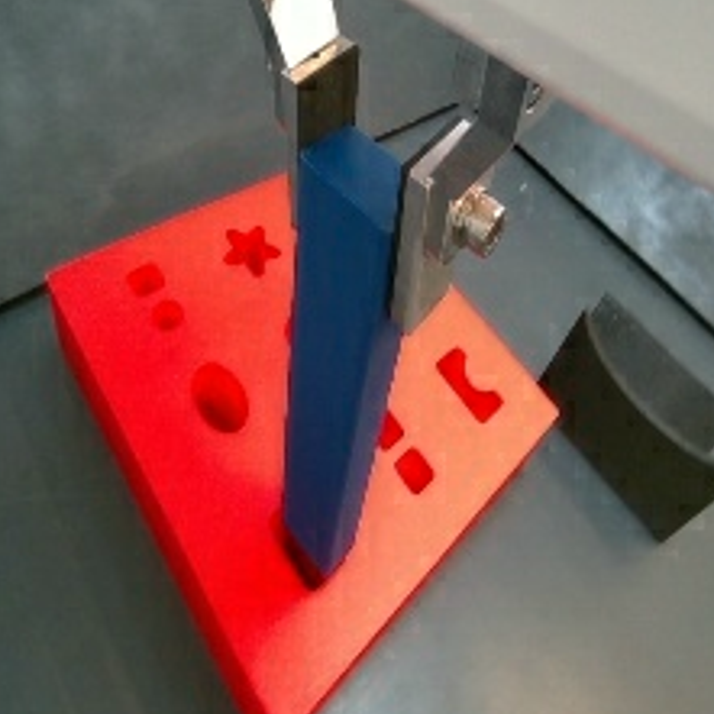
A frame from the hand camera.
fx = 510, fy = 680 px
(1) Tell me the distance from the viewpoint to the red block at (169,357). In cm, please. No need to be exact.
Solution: Roughly 28 centimeters from the viewpoint.
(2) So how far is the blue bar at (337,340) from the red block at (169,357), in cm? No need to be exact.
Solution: Somewhere around 16 centimeters.
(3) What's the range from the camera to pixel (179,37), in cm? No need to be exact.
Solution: 38 centimeters.
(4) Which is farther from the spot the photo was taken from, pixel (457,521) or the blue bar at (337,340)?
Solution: Pixel (457,521) is farther.
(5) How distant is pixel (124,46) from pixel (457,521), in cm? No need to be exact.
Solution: It's about 33 centimeters.
